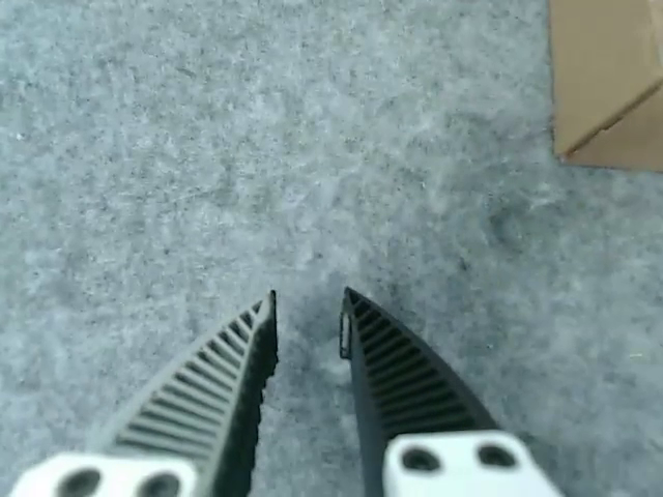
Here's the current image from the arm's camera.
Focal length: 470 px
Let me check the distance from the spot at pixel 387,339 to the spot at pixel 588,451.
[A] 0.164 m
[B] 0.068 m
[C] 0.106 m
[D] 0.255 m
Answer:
C
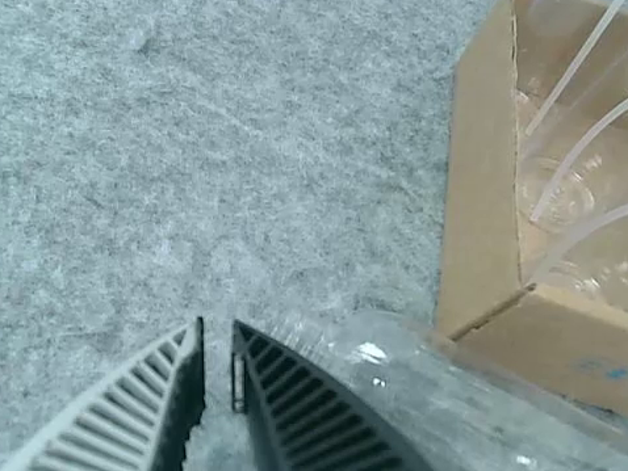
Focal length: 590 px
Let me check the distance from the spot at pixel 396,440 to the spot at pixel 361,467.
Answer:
0.008 m
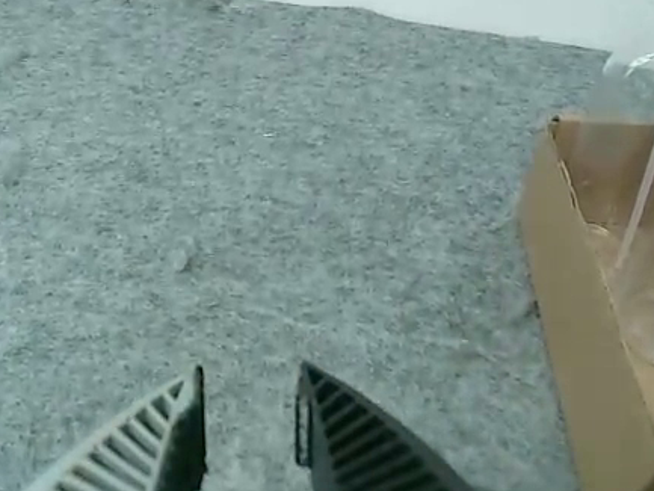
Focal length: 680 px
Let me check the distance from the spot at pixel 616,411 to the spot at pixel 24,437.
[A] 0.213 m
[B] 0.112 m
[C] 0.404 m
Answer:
A
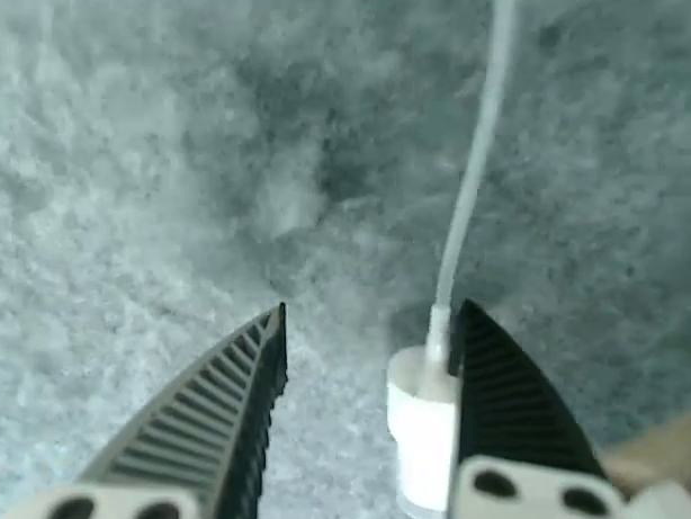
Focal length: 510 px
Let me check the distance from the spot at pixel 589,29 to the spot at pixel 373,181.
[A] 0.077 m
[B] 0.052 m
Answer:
B
